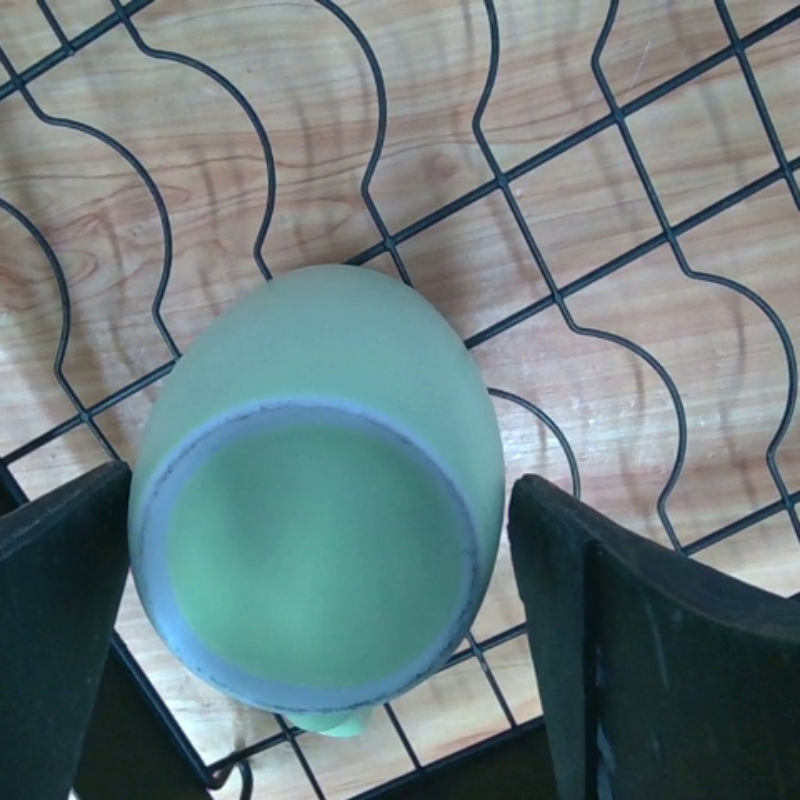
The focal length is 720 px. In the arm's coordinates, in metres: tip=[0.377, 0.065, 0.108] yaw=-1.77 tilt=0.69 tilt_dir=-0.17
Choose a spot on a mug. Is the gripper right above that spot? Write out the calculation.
Mug: pixel (317, 487)
Spot straight below the gripper: (319, 482)
Gap right in the image ≈ 0.003 m
Gap up in the image ≈ 0.011 m
Image right, in the arm's axes = (cos(yaw), sin(yaw)) = (cos(-1.77), sin(-1.77)) = (-0.198, -0.980)
Image up, in the arm's axes = (-sin(yaw), cos(yaw)) = (0.980, -0.198)
Move = gap right · image right + gap up · image up = 0.003 · (-0.198, -0.980) + 0.011 · (0.980, -0.198) = (0.010, -0.005) m
New position = tip + move = (0.377, 0.065) + (0.010, -0.005) = (0.387, 0.060) m
Distance to move = √(0.010² + (-0.005)²) = 0.011 m
Lined up (within 0.02 m)? 0.011 < 0.02, so yes
